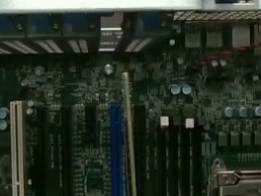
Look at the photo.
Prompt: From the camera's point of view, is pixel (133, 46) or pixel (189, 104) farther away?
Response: Pixel (189, 104).

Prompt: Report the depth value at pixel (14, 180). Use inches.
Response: About 12.3 inches.

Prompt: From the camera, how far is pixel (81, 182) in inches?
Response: About 13.0 inches.

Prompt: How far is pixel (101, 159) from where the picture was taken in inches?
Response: About 13.1 inches.

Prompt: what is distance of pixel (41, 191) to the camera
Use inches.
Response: About 12.6 inches.

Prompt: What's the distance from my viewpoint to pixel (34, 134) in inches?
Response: About 12.8 inches.

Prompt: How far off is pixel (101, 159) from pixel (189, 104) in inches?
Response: About 3.5 inches.

